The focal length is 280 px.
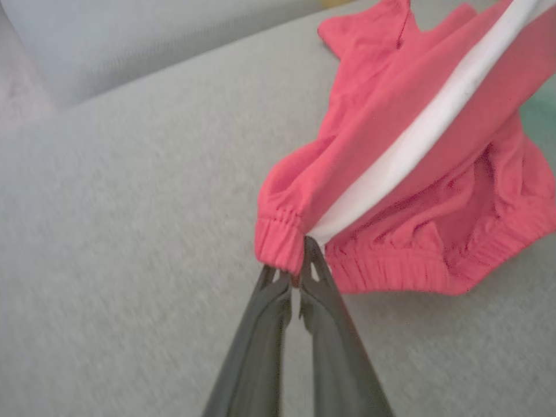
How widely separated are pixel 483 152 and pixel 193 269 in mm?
190

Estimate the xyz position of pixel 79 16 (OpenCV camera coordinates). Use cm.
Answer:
(-36.4, -35.3, 53.2)

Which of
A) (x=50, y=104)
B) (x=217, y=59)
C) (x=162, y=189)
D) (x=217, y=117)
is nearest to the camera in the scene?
(x=162, y=189)

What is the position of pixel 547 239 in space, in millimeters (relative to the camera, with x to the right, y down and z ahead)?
(175, 20, 168)

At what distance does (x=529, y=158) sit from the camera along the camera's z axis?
0.163 metres

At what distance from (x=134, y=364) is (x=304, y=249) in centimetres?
10.4

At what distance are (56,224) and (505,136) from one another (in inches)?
11.45

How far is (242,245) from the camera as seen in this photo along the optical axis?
16.5 cm

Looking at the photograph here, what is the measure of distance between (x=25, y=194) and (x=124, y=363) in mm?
155

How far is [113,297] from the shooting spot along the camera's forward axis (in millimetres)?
151

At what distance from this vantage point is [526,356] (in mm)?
132

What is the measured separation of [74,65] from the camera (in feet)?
1.537

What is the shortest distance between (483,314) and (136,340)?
18.1 centimetres

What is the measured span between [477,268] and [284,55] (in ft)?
0.920

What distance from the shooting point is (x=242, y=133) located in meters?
0.227

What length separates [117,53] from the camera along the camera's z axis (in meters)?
0.466

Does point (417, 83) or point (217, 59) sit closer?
point (417, 83)

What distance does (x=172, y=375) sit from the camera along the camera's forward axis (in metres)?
0.128

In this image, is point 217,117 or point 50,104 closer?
point 217,117

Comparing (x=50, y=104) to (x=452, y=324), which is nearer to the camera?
(x=452, y=324)

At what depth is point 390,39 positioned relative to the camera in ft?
0.819

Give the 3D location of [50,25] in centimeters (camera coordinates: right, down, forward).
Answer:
(-43.5, -35.1, 55.2)

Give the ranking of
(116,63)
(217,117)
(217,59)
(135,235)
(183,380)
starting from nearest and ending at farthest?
(183,380) → (135,235) → (217,117) → (217,59) → (116,63)
